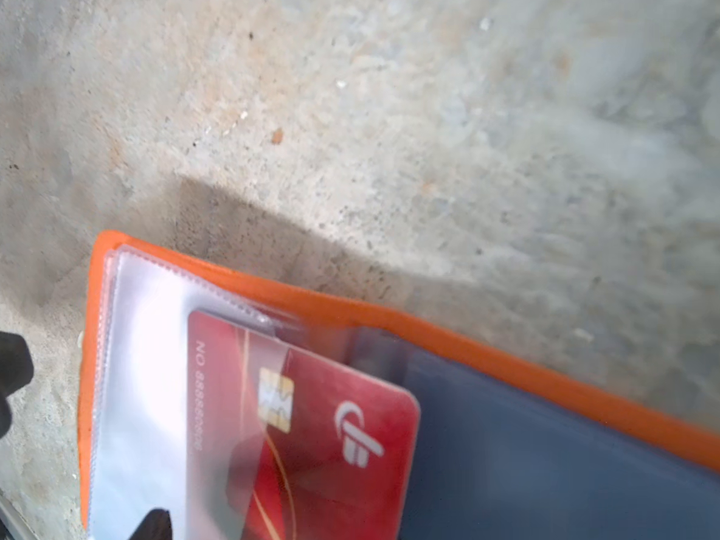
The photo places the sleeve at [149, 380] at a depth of 92 millimeters.
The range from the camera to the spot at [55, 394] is 160 millimeters.
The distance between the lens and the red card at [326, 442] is 73 millimeters.
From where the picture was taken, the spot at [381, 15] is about 91 millimeters away.
